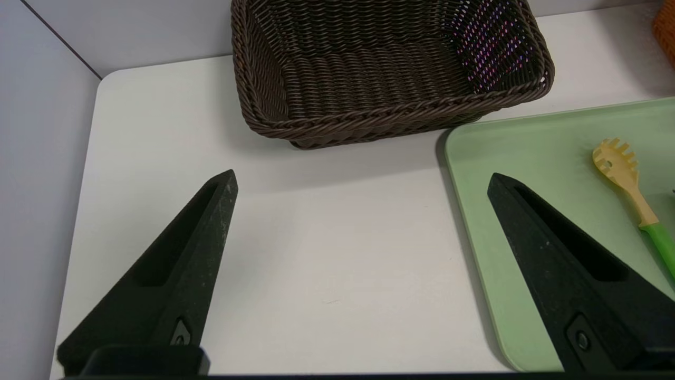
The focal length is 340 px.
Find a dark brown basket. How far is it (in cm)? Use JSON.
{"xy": [362, 70], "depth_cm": 43.7}
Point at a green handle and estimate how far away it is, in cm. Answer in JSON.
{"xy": [657, 231], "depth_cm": 34.0}
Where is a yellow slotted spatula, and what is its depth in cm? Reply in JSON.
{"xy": [615, 162], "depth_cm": 37.2}
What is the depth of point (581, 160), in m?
0.39
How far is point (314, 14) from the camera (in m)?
0.40
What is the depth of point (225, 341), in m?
0.33
